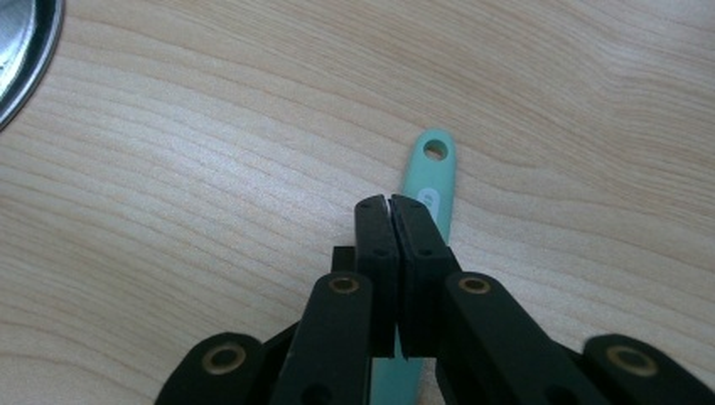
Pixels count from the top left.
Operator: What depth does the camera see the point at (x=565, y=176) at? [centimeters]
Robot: 12.8cm.
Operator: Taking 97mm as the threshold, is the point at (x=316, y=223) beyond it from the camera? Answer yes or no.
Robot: Yes.
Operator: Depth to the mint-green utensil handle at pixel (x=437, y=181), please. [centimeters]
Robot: 11.1cm.
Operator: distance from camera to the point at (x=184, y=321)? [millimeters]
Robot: 113mm.
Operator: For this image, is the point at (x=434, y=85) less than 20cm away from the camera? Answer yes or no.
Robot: Yes.
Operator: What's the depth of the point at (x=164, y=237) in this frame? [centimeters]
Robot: 11.9cm.
